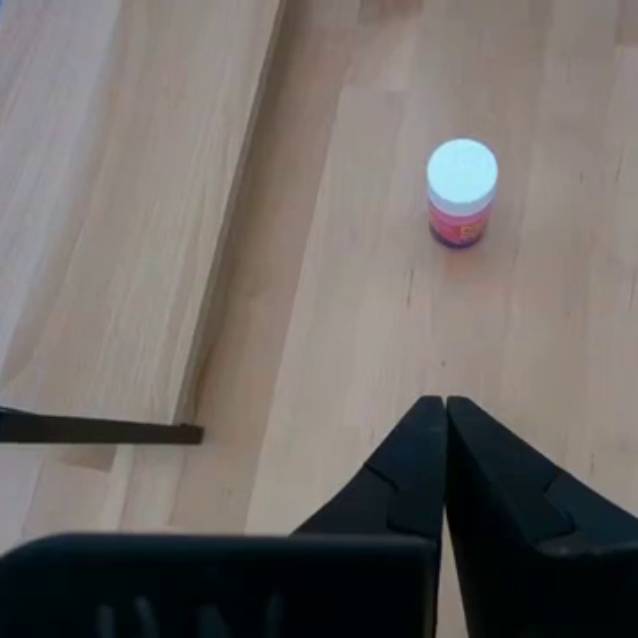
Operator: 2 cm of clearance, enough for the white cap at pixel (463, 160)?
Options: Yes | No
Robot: No
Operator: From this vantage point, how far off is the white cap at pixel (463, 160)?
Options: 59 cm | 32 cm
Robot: 32 cm
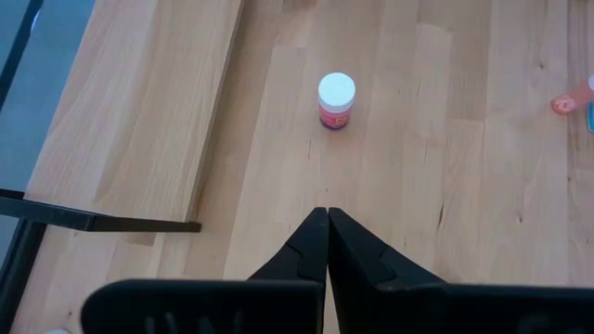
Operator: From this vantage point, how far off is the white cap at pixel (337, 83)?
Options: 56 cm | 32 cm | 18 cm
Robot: 32 cm
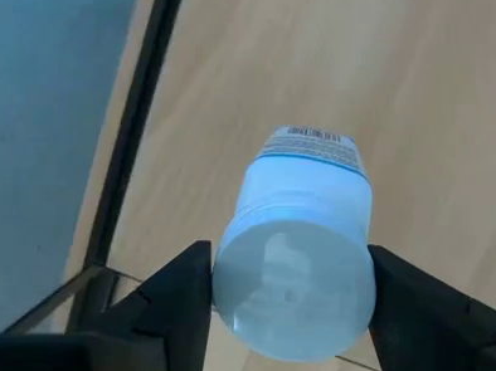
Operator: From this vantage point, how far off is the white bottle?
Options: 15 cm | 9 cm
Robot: 9 cm
